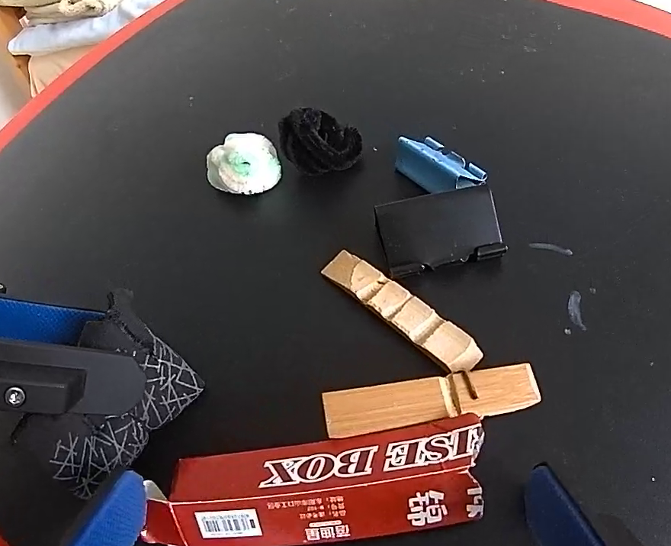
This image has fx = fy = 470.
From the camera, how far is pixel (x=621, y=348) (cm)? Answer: 12.6 cm.
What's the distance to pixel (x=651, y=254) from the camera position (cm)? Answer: 14.5 cm.
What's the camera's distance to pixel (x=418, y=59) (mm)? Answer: 244 mm.
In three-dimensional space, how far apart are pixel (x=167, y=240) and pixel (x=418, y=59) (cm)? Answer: 16.7 cm.
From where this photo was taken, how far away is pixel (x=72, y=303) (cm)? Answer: 17.5 cm.
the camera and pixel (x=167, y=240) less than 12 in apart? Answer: Yes.
